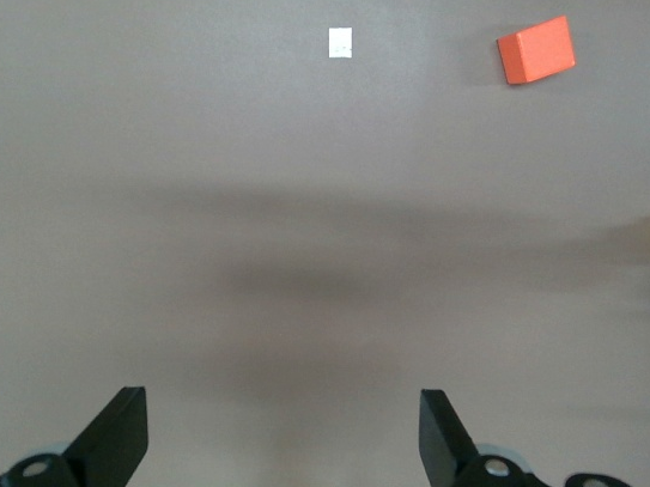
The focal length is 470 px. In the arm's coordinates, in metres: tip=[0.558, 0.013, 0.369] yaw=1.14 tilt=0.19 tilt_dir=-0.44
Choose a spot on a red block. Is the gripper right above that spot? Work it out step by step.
Red block: pixel (538, 52)
Where the gripper would land: (304, 190)
Offset right in the picture ≈ 0.233 m
Offset up in the picture ≈ 0.140 m
Picture right, in the arm's axes = (cos(yaw), sin(yaw)) = (cos(1.14), sin(1.14)) = (0.418, 0.909)
Picture up, in the arm's axes = (-sin(yaw), cos(yaw)) = (-0.909, 0.418)
Move = offset right × picture right + offset up × picture up = 0.233 × (0.418, 0.909) + 0.140 × (-0.909, 0.418) = (-0.030, 0.270) m
Target = tip + move = (0.558, 0.013) + (-0.030, 0.270) = (0.528, 0.283) m
Length of the move = √((-0.030)² + 0.270²) = 0.272 m
Lined up (within 0.02 m)? 0.272 ≥ 0.02, so no
